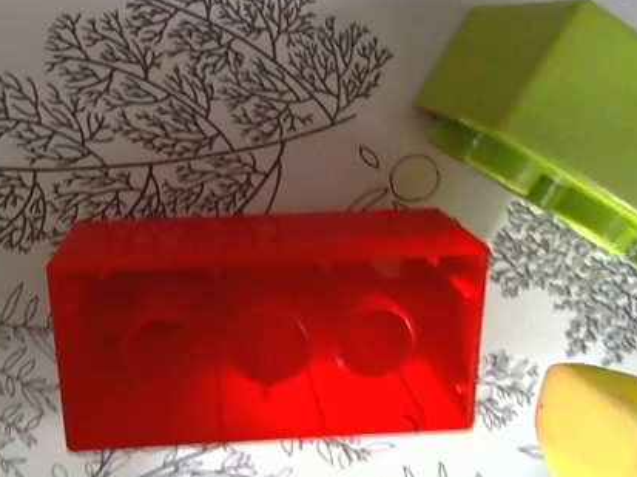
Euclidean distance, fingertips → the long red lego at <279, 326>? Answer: My estimate: 0.014m.
